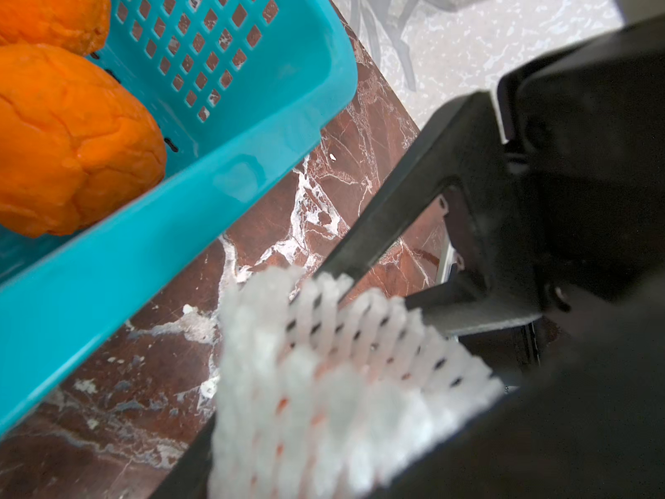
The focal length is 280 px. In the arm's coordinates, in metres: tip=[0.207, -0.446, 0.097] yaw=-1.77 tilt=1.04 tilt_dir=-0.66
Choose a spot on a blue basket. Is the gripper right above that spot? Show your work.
Blue basket: at (241, 90)
Spot straight below the gripper: (225, 396)
Gap right in the picture ~ -0.033 m (measured parallel to the ground, though from here the point appears right of the landing spot)
Gap up in the picture ~ 0.144 m
Picture right, in the arm's axes = (cos(yaw), sin(yaw)) = (cos(-1.77), sin(-1.77)) = (-0.198, -0.980)
Picture up, in the arm's axes = (-sin(yaw), cos(yaw)) = (0.980, -0.198)
Move = gap right * picture right + gap up * picture up = -0.033 * (-0.198, -0.980) + 0.144 * (0.980, -0.198) = (0.148, 0.004) m
Target = tip + move = (0.207, -0.446) + (0.148, 0.004) = (0.355, -0.442) m
Distance to move = sqrt(0.148**2 + 0.004**2) = 0.148 m
Lined up (within 0.02 m)? 0.148 >= 0.02, so no
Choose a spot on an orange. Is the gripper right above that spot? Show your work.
Orange: at (53, 146)
Spot straight below the gripper: (225, 396)
Gap right in the picture ~ -0.090 m
Gap up in the picture ~ 0.071 m
Picture right, in the arm's axes = (cos(yaw), sin(yaw)) = (cos(-1.77), sin(-1.77)) = (-0.198, -0.980)
Picture up, in the arm's axes = (-sin(yaw), cos(yaw)) = (0.980, -0.198)
Move = gap right * picture right + gap up * picture up = -0.090 * (-0.198, -0.980) + 0.071 * (0.980, -0.198) = (0.087, 0.074) m
Target = tip + move = (0.207, -0.446) + (0.087, 0.074) = (0.294, -0.372) m
Distance to move = sqrt(0.087**2 + 0.074**2) = 0.114 m
Lined up (within 0.02 m)? 0.114 >= 0.02, so no
